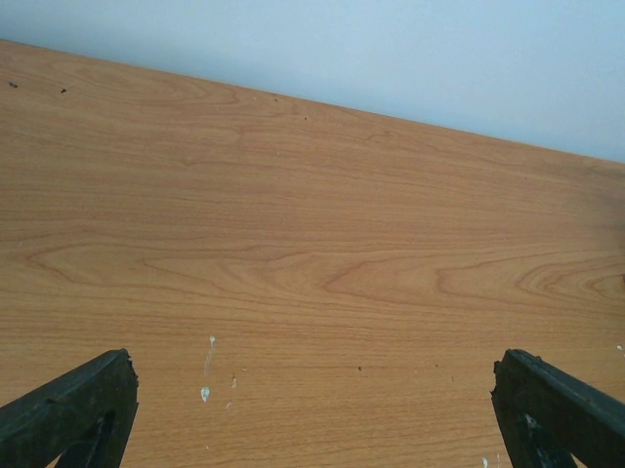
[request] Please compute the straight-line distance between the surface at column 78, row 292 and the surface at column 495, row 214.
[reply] 38.7cm
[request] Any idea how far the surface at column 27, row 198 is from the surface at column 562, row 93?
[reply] 52.9cm
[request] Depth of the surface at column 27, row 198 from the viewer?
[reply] 26.5cm
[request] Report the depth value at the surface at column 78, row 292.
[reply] 24.6cm
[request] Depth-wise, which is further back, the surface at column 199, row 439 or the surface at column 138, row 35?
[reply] the surface at column 138, row 35
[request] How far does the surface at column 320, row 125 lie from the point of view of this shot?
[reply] 38.9cm
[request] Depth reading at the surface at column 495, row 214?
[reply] 40.4cm
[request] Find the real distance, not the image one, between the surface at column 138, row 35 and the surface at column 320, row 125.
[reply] 18.7cm
